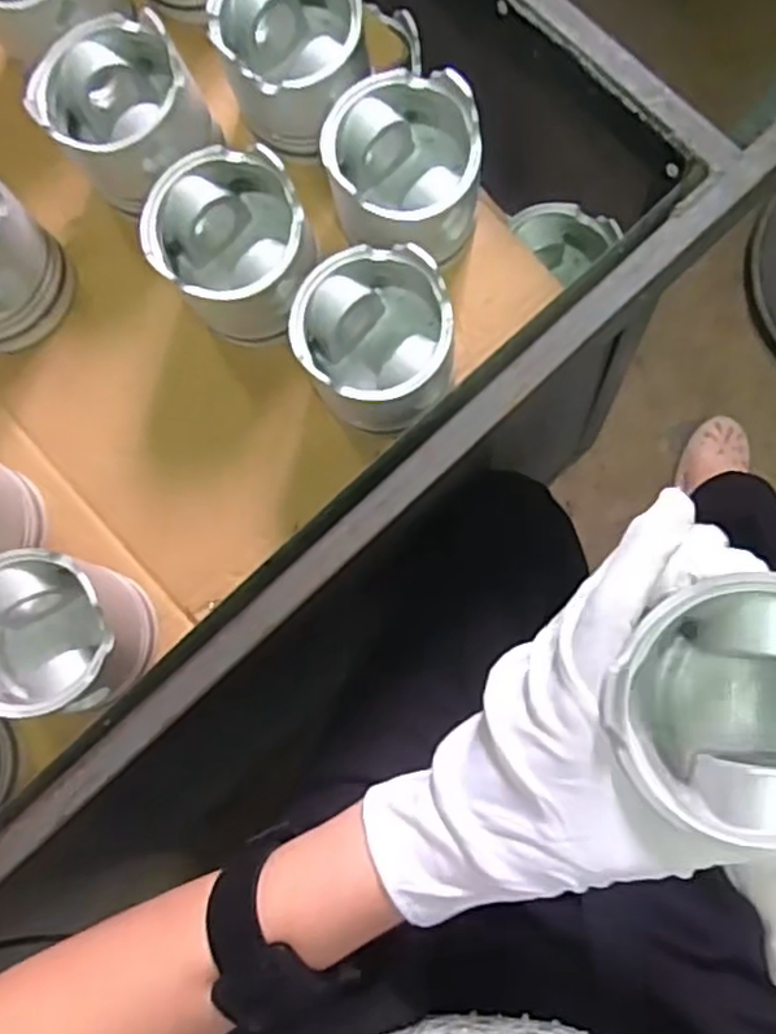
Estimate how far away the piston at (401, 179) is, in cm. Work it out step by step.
Edges: (441, 70), (441, 266)
True span ≈ 12.2 cm
Span in the image = 266 - 70 = 196 px
Focal length ≈ 780 px
Depth = focal length * true span / span in the image = 780 * 12.2 / 196 = 48.6 cm
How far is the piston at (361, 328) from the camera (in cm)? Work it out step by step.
Edges: (370, 245), (370, 433)
True span ≈ 11.3 cm
Span in the image = 433 - 245 = 188 px
Depth = focal length * true span / span in the image = 780 * 11.3 / 188 = 46.9 cm
